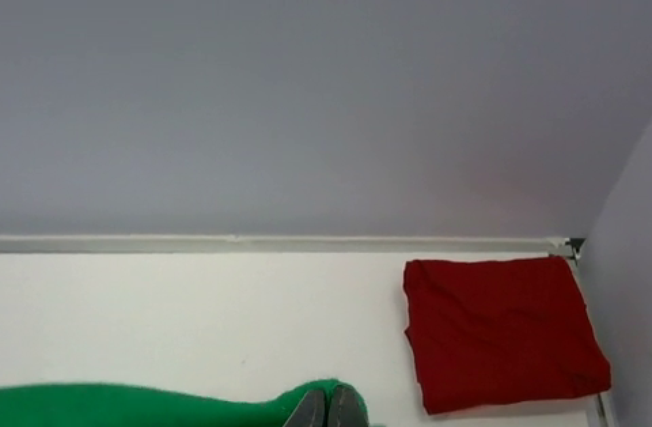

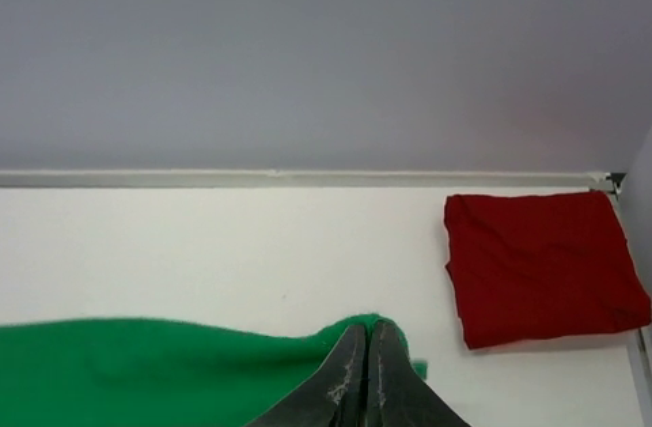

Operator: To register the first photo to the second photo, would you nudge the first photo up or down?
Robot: up
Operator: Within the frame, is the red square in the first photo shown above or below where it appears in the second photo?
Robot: below
